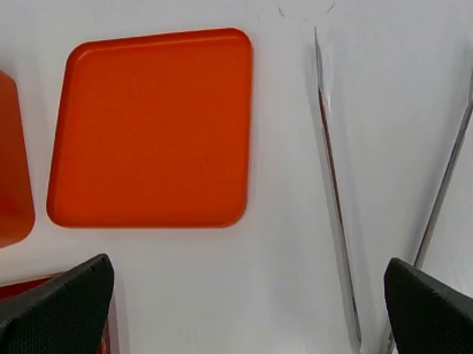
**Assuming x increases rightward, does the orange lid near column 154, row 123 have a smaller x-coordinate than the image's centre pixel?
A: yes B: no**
A

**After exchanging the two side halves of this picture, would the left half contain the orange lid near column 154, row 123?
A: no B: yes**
A

